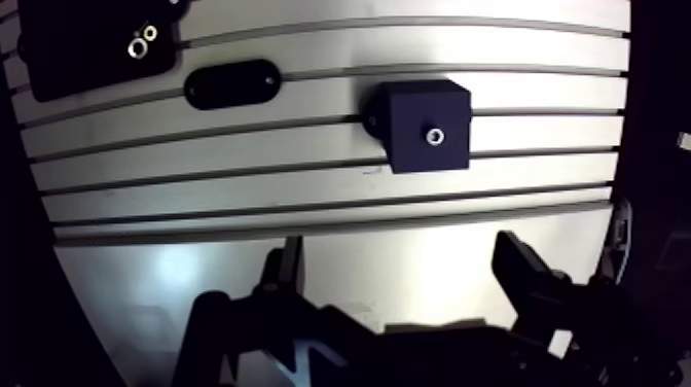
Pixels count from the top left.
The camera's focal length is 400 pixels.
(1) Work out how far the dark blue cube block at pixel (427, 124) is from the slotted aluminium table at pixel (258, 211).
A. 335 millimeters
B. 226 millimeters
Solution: B
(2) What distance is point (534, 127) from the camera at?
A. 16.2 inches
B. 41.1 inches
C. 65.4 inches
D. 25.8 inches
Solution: A
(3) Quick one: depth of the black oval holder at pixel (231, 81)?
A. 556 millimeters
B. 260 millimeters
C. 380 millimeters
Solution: C
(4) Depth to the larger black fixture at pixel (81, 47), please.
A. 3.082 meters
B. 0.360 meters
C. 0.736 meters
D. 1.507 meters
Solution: B
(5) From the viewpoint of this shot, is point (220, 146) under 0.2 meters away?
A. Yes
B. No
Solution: B
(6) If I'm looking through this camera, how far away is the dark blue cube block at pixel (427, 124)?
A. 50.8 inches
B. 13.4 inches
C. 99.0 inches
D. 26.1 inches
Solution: B
